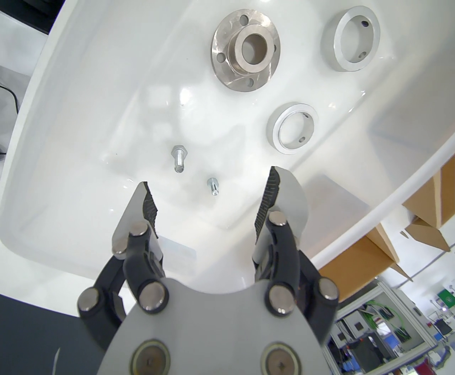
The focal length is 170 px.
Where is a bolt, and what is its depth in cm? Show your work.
Pixel: (179, 151)
Edge pixels: (179, 145), (179, 172)
Apparent size = 172 - 145 = 27 px
Actual size ≈ 2.7 cm
Depth = focal length × actual size / apparent size = 170 × 2.7 / 27 = 17.0 cm
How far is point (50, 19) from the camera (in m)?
0.11
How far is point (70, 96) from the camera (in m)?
0.13
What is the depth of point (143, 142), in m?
0.16
